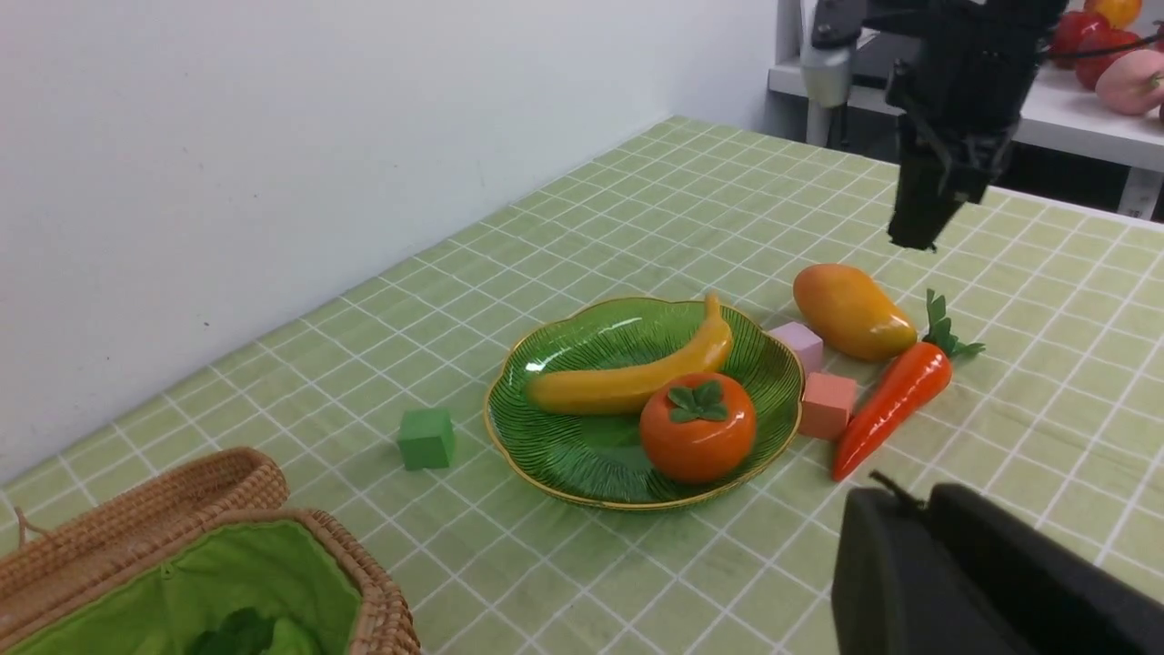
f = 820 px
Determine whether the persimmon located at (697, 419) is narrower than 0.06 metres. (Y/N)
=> N
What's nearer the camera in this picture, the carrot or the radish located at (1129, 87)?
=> the carrot
